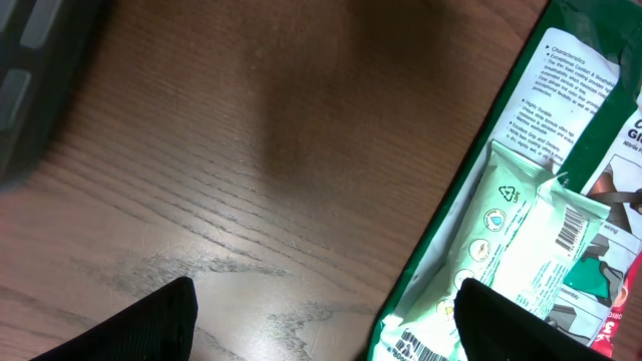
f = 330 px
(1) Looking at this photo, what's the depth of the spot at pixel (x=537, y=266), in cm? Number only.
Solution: 18.6
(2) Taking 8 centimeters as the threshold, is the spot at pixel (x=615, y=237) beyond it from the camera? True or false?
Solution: true
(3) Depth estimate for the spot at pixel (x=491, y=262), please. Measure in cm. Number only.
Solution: 18.3
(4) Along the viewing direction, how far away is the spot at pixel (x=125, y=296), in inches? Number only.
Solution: 7.7
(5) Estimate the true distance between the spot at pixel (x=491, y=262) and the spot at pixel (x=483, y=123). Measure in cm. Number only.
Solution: 8.6
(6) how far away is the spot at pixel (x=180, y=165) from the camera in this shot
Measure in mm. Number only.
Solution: 190
